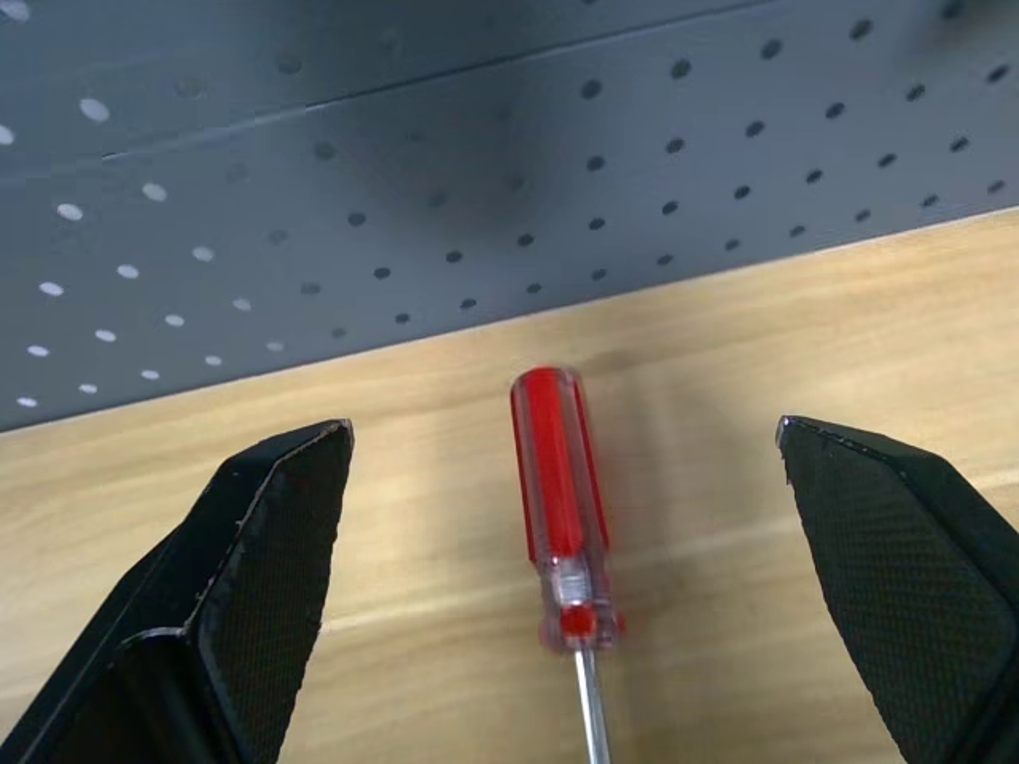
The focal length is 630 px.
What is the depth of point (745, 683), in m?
0.168
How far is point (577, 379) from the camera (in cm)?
20.0
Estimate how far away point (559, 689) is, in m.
0.175
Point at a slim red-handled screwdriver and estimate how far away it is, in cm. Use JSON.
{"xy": [556, 479], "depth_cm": 17.8}
